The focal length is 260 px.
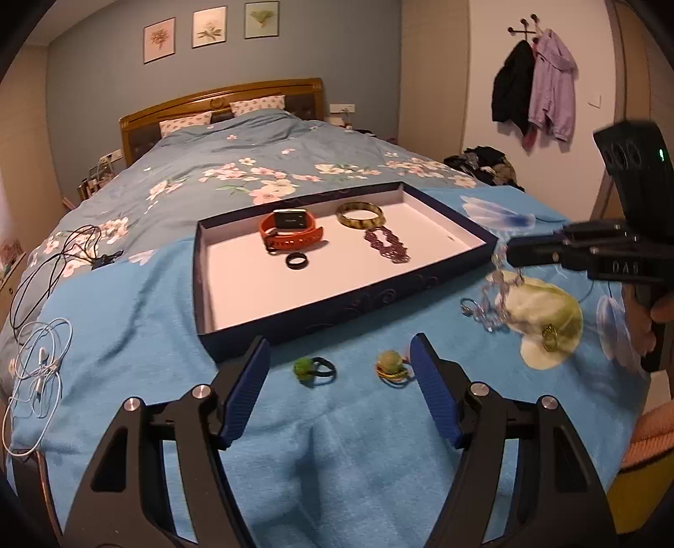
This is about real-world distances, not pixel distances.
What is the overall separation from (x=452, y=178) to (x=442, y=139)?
1477 millimetres

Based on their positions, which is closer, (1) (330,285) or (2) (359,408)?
(2) (359,408)

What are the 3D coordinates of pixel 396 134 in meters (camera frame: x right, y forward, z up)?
(0.606, 2.451, 1.472)

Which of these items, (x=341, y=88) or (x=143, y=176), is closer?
(x=143, y=176)

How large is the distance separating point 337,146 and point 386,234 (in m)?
1.003

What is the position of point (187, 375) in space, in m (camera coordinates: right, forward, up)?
(-0.109, 0.151, -0.074)

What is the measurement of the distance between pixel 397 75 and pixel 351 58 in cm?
52.9

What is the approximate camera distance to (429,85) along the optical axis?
1.770 m

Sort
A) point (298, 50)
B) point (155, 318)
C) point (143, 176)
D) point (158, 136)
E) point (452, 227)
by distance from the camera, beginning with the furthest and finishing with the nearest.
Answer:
point (298, 50), point (158, 136), point (143, 176), point (452, 227), point (155, 318)

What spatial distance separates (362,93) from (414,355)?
2.623 m

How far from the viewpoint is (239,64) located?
151.4 centimetres

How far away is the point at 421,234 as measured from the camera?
30.6cm

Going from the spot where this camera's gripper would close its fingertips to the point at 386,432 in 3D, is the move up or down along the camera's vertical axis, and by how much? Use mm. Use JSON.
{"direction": "down", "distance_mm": 59}

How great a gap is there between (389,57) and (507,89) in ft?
4.548

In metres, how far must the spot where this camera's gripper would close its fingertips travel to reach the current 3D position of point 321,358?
0.048

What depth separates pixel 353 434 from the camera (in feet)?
0.420

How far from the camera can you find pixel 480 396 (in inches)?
2.66

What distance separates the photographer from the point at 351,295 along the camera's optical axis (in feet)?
0.602

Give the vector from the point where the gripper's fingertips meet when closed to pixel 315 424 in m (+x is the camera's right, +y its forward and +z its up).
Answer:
(-0.014, 0.003, -0.055)

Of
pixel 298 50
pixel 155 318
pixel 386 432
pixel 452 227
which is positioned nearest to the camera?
pixel 386 432

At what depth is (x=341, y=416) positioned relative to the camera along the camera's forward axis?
138 millimetres

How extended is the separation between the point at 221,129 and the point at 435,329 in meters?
1.924

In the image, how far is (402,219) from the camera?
33.7cm

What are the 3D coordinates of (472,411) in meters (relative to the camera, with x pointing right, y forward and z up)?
(0.042, 0.066, -0.044)

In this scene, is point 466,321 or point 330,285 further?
point 330,285

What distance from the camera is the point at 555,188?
1.116m

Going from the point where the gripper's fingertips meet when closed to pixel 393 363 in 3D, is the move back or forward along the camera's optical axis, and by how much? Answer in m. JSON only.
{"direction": "forward", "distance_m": 0.028}
